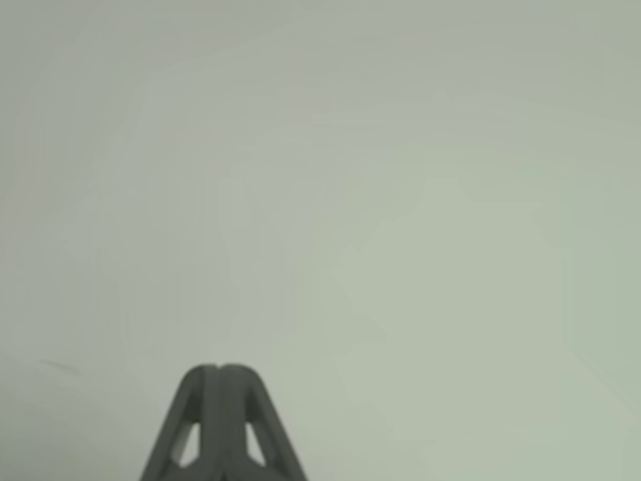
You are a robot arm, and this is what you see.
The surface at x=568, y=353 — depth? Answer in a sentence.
The distance between the lens and the surface at x=568, y=353 is 0.54 meters.
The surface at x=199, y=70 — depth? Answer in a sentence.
The distance between the lens and the surface at x=199, y=70 is 0.47 meters.
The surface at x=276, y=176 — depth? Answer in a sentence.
The distance between the lens and the surface at x=276, y=176 is 0.50 meters.
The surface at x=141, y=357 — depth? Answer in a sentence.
The distance between the lens and the surface at x=141, y=357 is 0.57 meters.
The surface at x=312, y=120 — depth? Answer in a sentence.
The distance between the lens and the surface at x=312, y=120 is 0.48 meters.
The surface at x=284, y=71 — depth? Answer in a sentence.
The distance between the lens and the surface at x=284, y=71 is 0.46 meters.
